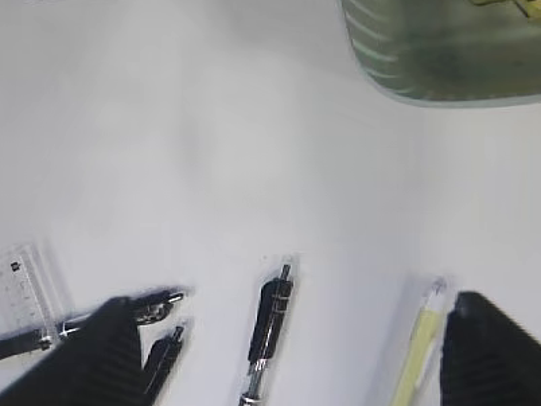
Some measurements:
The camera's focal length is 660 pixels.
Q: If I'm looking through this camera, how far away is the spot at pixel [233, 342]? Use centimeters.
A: 37.9
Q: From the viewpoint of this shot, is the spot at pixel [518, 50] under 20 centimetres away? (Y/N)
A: N
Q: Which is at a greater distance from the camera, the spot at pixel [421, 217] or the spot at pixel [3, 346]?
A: spot at pixel [3, 346]
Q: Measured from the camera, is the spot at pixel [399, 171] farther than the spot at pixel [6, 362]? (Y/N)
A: N
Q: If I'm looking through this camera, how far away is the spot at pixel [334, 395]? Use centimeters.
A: 36.2
